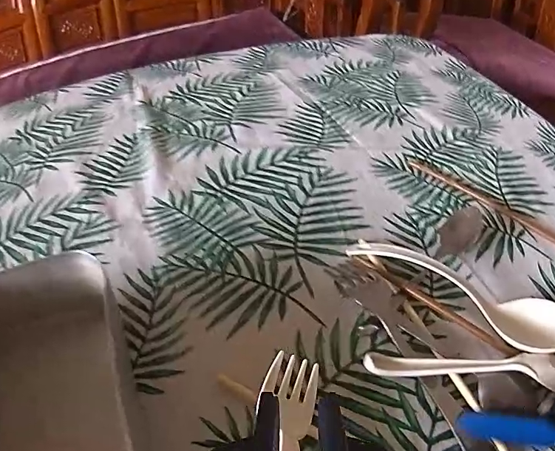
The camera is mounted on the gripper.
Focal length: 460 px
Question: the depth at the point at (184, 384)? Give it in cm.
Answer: 25.2 cm

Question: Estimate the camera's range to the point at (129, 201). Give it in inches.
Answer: 15.2 in

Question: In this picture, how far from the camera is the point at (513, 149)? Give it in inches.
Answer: 18.3 in

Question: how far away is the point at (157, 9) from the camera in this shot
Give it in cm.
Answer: 114.4 cm

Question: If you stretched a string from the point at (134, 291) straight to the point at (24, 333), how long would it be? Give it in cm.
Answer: 8.5 cm

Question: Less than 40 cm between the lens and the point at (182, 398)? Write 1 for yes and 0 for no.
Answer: 1

